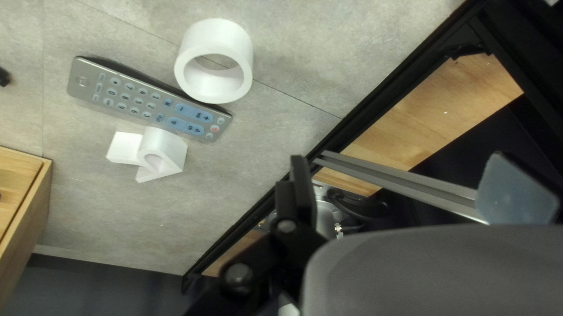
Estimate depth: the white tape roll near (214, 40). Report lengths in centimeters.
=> 25.0 cm
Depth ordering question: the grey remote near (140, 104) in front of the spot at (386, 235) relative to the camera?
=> No
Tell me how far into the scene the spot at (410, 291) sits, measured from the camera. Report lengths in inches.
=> 2.8 in
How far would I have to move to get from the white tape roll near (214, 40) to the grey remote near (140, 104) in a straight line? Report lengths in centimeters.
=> 11.4 cm
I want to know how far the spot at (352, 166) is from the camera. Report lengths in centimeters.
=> 33.1 cm
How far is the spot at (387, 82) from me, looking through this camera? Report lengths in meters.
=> 0.323 m
